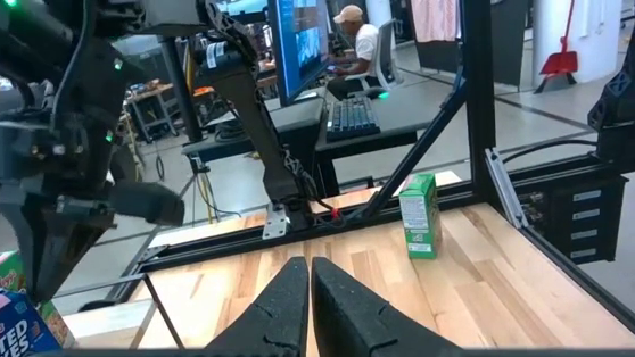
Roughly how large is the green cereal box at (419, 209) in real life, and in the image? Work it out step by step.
Real span ≈ 13.5 cm
Edge pixels: (415, 175), (425, 258)
Apparent span = √((425 − 415)² + (258 − 175)²) = 84 px
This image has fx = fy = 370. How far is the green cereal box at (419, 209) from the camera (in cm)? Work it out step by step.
Distance from the camera = focal length × real span / apparent span = 370 × 13.5 / 84 = 59.5 cm
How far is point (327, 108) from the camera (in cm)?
140.7
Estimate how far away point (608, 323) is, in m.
0.410
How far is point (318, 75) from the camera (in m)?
1.318
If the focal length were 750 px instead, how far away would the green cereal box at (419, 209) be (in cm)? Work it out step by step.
Distance from the camera = focal length × real span / apparent span = 750 × 13.5 / 84 = 120.5 cm
